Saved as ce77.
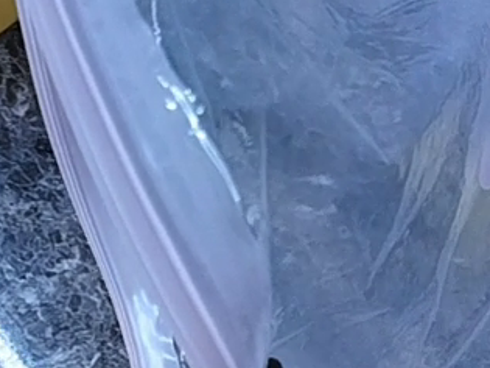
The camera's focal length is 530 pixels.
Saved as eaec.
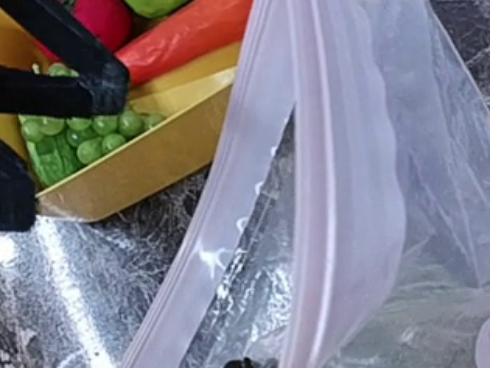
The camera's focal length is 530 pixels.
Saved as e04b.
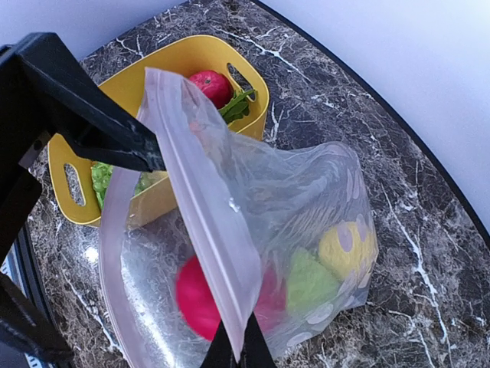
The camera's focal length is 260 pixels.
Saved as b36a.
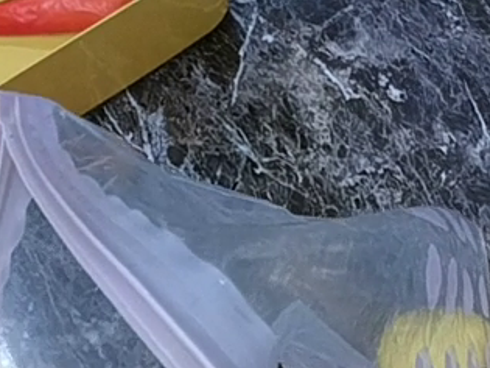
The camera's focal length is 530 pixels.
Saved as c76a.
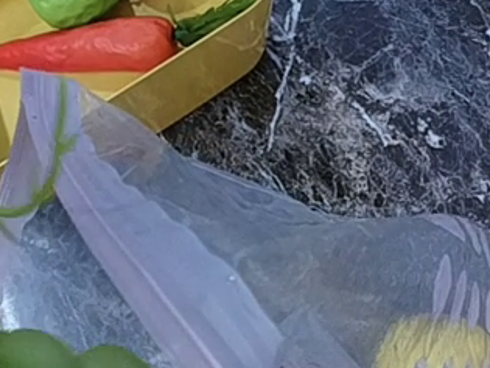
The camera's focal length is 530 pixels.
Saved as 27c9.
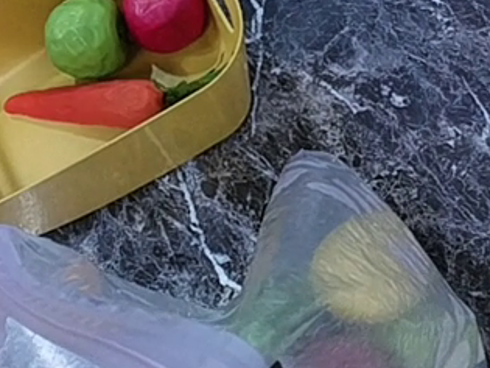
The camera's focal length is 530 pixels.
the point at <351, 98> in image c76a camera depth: 39.7 cm
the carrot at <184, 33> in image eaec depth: 38.1 cm
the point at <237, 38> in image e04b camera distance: 51.6 cm
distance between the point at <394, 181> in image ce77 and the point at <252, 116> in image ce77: 8.9 cm
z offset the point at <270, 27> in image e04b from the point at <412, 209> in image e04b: 17.2 cm
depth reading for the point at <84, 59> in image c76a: 38.4 cm
